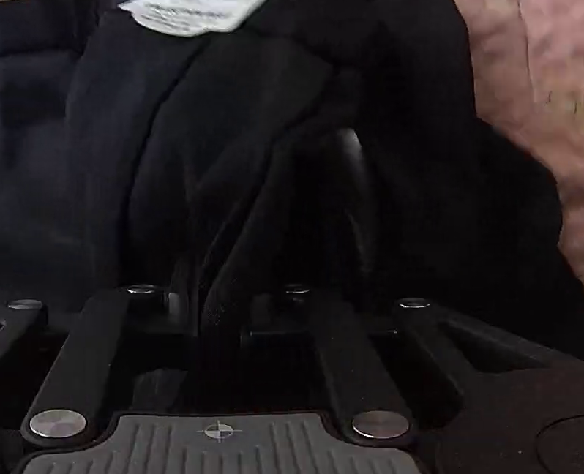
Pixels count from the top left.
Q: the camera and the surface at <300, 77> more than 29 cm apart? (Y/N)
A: N.
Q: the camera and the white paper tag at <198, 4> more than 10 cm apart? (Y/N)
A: Y.
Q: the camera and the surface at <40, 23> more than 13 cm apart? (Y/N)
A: Y.
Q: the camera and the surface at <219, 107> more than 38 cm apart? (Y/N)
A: N.
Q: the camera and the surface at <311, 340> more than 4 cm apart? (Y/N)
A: Y.
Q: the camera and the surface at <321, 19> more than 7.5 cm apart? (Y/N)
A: Y.
